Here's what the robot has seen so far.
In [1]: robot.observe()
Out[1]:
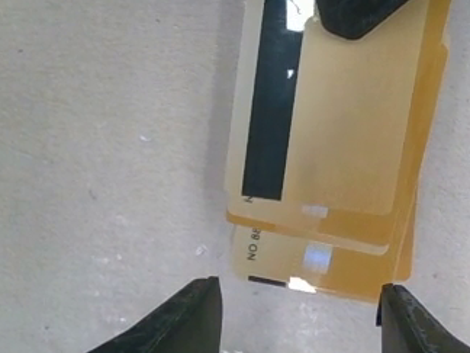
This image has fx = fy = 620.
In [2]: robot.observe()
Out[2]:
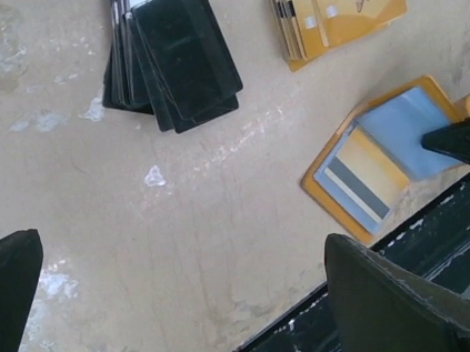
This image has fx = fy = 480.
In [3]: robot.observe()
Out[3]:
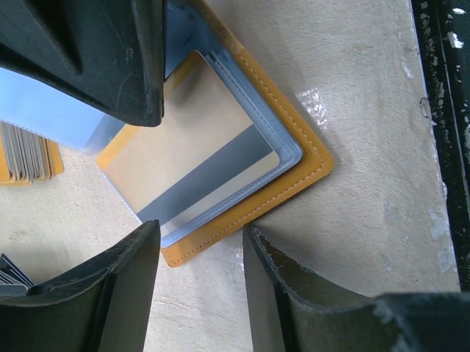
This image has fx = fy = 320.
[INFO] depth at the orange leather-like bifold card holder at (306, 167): 0.132 m
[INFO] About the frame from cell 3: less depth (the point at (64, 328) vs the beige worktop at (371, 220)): The point at (64, 328)
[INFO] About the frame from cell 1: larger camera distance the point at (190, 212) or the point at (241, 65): The point at (190, 212)
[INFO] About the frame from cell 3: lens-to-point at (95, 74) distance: 0.087 m
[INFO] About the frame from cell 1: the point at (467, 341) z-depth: 0.230 m
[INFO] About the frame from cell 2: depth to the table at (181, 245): 0.394 m
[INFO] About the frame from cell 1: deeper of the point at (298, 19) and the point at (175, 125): The point at (175, 125)
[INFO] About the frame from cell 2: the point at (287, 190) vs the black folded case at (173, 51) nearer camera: The black folded case at (173, 51)
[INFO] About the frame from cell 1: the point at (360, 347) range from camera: 0.236 m
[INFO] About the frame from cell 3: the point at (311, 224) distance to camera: 0.141 m
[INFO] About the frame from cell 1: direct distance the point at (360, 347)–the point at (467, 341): 0.042 m
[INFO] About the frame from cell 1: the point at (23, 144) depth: 0.239 m
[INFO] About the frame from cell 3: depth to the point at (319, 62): 0.129 m
